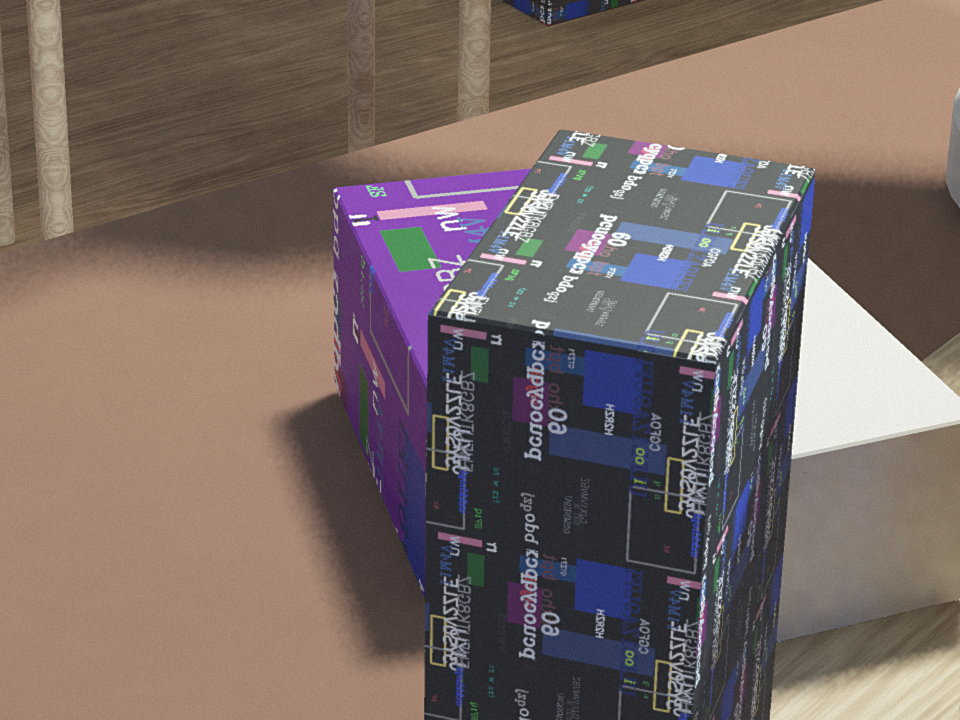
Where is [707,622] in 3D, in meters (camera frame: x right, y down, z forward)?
(0.050, 0.057, 0.633)

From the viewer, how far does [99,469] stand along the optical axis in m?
0.893

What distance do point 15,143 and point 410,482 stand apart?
2.373 metres

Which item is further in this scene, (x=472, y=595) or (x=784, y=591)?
(x=784, y=591)

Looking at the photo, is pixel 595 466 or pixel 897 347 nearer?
pixel 595 466

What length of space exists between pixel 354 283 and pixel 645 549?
0.281 meters

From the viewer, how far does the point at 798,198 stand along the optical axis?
0.656m

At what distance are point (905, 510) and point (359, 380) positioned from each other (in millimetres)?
180

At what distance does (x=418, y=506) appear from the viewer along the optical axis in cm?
82.3

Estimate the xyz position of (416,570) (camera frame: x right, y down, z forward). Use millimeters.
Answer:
(-18, 61, 836)

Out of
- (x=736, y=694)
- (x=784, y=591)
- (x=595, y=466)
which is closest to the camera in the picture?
(x=595, y=466)

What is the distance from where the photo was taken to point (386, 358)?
2.773 feet

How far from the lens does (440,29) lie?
342.8 centimetres

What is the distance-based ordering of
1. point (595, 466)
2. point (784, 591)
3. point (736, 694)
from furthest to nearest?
1. point (784, 591)
2. point (736, 694)
3. point (595, 466)

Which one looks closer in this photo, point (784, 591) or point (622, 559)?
point (622, 559)

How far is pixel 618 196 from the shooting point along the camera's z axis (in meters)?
0.654

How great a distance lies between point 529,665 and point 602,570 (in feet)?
0.108

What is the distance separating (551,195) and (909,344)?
1.123 ft

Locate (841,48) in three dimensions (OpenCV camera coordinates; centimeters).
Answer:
(14.8, -12.8, 118.4)

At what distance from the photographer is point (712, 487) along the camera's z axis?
0.611 m

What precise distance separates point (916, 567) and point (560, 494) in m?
0.231

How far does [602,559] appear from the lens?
622 millimetres

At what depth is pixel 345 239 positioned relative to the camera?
888 millimetres
